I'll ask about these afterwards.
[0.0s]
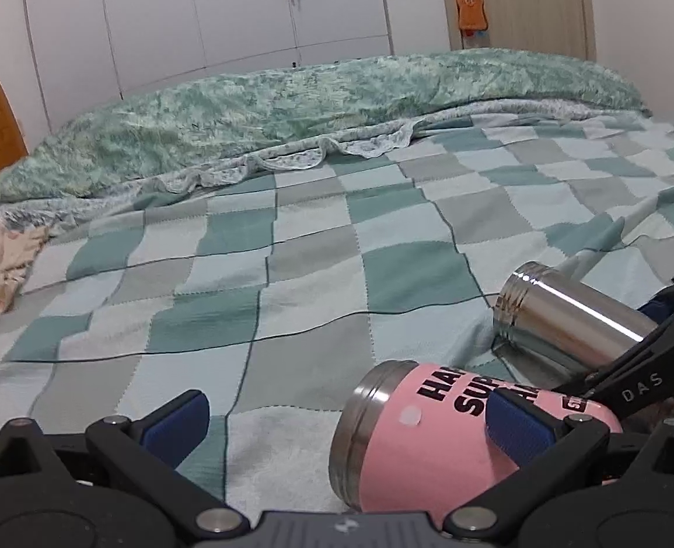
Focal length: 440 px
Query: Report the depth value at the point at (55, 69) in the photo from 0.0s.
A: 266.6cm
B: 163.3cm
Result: B
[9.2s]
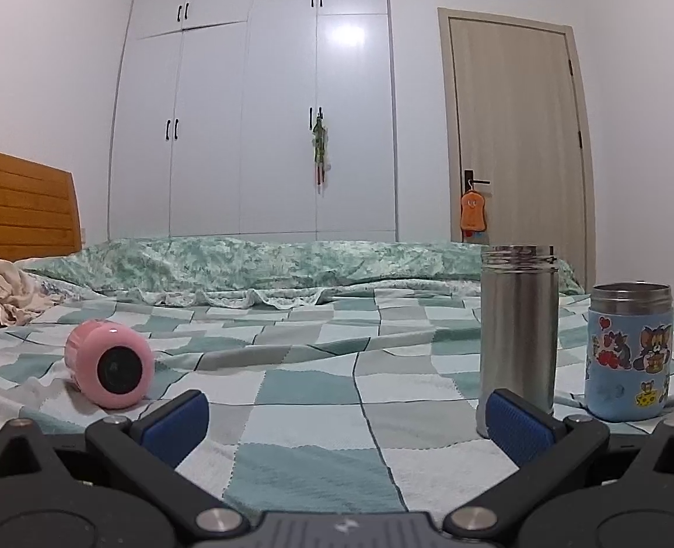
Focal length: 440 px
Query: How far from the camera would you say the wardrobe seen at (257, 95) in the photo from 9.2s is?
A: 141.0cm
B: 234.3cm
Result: B
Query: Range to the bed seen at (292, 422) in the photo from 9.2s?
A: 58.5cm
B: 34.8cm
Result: B
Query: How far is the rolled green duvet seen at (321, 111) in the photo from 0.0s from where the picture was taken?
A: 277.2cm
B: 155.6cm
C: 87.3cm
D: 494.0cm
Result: C
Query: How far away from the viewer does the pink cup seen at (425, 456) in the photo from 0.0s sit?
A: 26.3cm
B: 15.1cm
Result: B
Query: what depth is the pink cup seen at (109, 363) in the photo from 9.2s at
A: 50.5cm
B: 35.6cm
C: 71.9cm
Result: B
